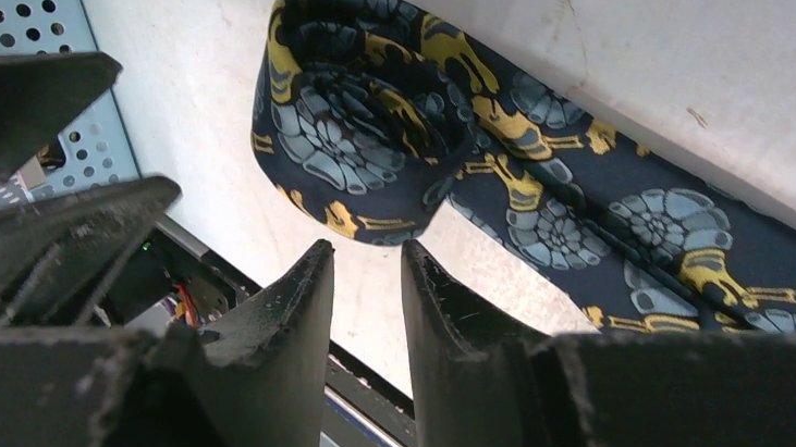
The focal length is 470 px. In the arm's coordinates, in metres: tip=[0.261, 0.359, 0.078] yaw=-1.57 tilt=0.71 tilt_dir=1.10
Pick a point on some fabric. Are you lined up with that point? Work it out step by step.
Fabric: pixel (403, 122)
Going straight down, the gripper lands at: (398, 219)
Gap right in the picture ≈ -0.011 m
Gap up in the picture ≈ 0.026 m
Picture right, in the arm's axes = (cos(yaw), sin(yaw)) = (cos(-1.57), sin(-1.57)) = (0.001, -1.000)
Picture up, in the arm's axes = (-sin(yaw), cos(yaw)) = (1.000, 0.001)
Move = gap right · picture right + gap up · picture up = -0.011 · (0.001, -1.000) + 0.026 · (1.000, 0.001) = (0.026, 0.011) m
New position = tip + move = (0.261, 0.359) + (0.026, 0.011) = (0.287, 0.370) m
Distance to move = √(0.026² + 0.011²) = 0.028 m
Lined up (within 0.02 m)? 0.028 ≥ 0.02, so no
